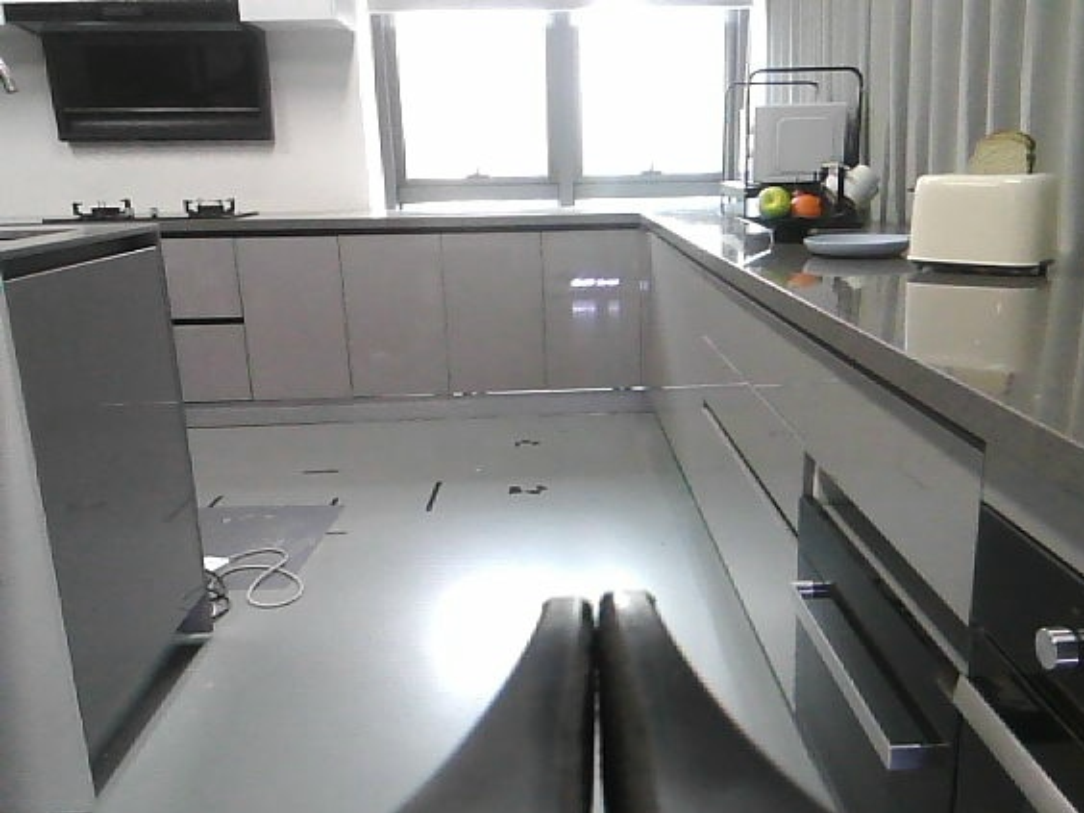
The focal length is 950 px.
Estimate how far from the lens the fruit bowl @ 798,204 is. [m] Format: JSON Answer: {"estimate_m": 2.241}
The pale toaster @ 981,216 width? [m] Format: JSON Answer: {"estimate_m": 0.142}
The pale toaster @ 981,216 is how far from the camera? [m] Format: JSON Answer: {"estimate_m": 1.533}
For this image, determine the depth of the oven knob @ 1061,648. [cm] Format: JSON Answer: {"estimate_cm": 71.4}
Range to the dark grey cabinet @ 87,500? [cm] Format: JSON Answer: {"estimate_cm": 159.0}
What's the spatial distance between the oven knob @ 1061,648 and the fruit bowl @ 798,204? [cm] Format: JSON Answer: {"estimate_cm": 167.7}
